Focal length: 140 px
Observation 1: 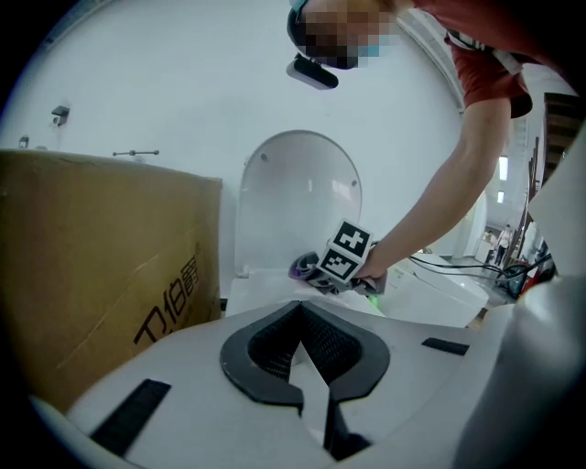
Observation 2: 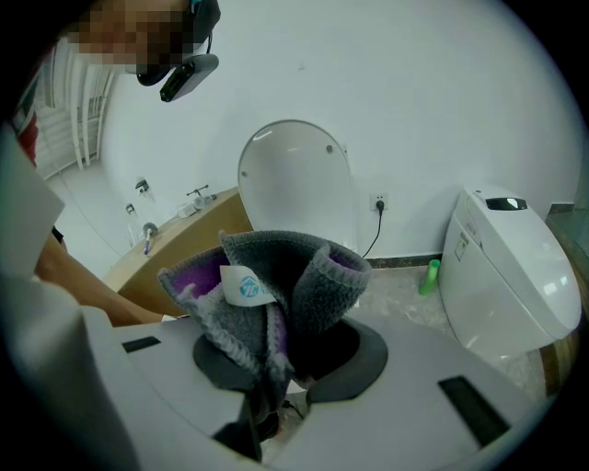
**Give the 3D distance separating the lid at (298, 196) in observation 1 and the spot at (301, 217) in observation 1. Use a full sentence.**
distance from the lid at (298, 196) in observation 1 to the spot at (301, 217) in observation 1 is roughly 5.8 centimetres

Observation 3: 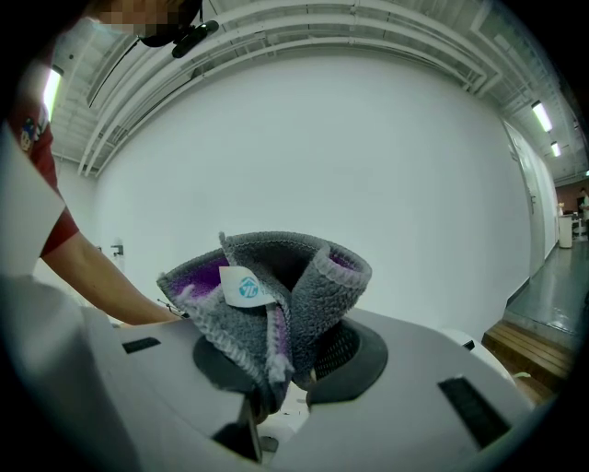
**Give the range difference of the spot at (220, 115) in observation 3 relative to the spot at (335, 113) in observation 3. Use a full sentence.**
The distance from the camera to the spot at (220, 115) in observation 3 exceeds that to the spot at (335, 113) in observation 3 by 11.7 centimetres.

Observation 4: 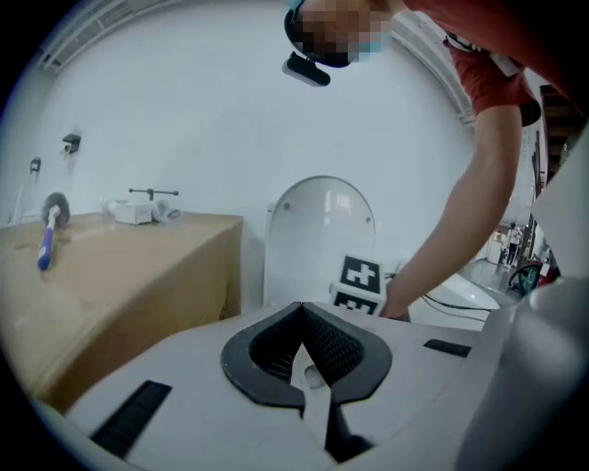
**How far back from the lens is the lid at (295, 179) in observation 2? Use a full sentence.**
The lid at (295, 179) in observation 2 sits 38.8 centimetres from the camera.

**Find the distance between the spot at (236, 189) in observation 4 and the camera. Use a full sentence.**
Measured from the camera, the spot at (236, 189) in observation 4 is 48.0 centimetres away.

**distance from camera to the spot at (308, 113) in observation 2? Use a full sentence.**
The camera's distance to the spot at (308, 113) in observation 2 comes out to 43.2 centimetres.

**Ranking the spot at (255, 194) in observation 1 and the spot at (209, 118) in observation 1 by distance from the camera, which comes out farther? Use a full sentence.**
For the spot at (255, 194) in observation 1 versus the spot at (209, 118) in observation 1, the deeper object is the spot at (209, 118) in observation 1.

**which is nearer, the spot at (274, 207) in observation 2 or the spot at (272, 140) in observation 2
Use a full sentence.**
Of the spot at (274, 207) in observation 2 and the spot at (272, 140) in observation 2, the shallower in depth is the spot at (272, 140) in observation 2.

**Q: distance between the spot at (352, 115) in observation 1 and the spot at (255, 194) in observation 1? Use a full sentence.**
The spot at (352, 115) in observation 1 and the spot at (255, 194) in observation 1 sit about 66.0 centimetres from each other.

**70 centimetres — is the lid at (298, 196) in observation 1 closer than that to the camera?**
yes

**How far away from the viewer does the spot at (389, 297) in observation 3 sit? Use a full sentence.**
By my estimate, the spot at (389, 297) in observation 3 is 51.8 centimetres from the camera.

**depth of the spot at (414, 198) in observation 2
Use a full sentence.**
Seen from the camera, the spot at (414, 198) in observation 2 lies at a depth of 48.8 centimetres.

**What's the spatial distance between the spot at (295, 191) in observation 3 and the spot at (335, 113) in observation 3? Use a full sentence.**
The distance separating the spot at (295, 191) in observation 3 and the spot at (335, 113) in observation 3 is roughly 47.4 centimetres.

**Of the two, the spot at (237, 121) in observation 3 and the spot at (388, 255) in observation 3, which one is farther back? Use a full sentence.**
As for the spot at (237, 121) in observation 3 and the spot at (388, 255) in observation 3, the farther away is the spot at (237, 121) in observation 3.

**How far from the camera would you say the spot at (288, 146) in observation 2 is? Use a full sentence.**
The range from the camera to the spot at (288, 146) in observation 2 is 34.0 centimetres.

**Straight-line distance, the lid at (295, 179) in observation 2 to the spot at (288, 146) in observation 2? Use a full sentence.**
Measured in 3D, the distance from the lid at (295, 179) in observation 2 to the spot at (288, 146) in observation 2 is 9.5 centimetres.

